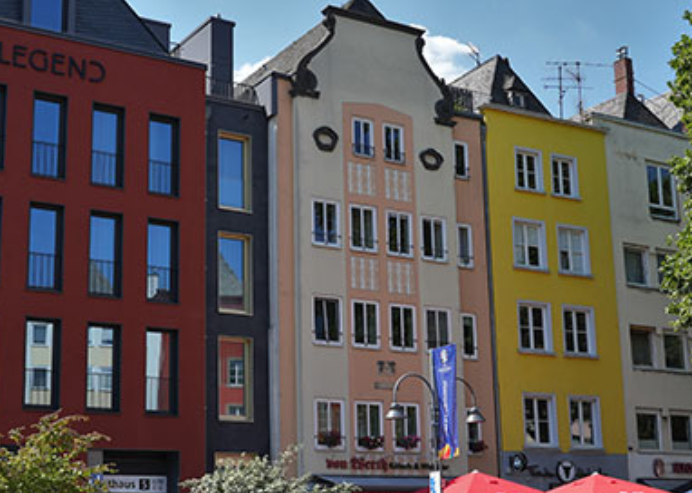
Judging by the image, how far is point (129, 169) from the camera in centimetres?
3313

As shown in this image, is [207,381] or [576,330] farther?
[576,330]

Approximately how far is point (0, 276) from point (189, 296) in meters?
5.36

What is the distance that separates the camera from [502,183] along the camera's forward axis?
1612 inches

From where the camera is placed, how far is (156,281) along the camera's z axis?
108 feet

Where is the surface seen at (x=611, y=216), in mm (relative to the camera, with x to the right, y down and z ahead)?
(9948, -1114, 43298)

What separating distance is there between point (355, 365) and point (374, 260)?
353 centimetres

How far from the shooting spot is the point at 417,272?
37.8 meters

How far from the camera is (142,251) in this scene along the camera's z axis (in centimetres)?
3265

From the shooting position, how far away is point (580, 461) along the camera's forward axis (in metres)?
39.4

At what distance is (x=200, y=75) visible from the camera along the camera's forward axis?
35174mm

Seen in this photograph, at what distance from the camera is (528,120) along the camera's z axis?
138ft

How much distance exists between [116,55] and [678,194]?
23249 millimetres

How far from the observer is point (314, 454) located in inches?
1340

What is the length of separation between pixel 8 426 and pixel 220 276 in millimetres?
8016

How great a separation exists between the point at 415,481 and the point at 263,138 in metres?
11.7

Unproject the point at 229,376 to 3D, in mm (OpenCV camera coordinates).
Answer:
(-3466, 3842, 34074)

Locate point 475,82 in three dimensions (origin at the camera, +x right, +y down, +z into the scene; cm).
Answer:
(523, -660, 4700)

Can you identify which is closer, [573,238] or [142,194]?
[142,194]

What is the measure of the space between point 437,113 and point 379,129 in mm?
2581
